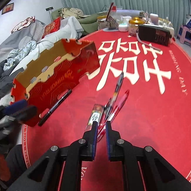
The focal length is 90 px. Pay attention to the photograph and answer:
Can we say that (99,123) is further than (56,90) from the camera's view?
No

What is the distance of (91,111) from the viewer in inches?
7.83

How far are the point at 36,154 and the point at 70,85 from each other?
0.220 metres

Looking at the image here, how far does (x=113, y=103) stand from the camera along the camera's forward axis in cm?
19.2

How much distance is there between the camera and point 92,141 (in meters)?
0.078

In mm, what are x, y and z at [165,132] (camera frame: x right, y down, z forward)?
(138, 72, 129)

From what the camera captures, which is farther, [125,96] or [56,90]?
[56,90]

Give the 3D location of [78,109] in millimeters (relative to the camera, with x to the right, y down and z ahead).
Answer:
(-41, 32, 211)

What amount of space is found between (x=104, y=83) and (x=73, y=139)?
15.5 cm

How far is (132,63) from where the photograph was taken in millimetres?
256

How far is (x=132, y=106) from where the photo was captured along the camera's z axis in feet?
0.592

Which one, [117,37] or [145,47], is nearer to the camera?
[145,47]

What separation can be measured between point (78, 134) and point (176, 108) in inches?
9.09

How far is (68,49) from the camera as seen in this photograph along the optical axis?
14.43 inches

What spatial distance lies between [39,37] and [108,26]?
1304mm

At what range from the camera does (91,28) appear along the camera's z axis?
1.456 metres

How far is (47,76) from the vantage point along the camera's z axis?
0.335 metres
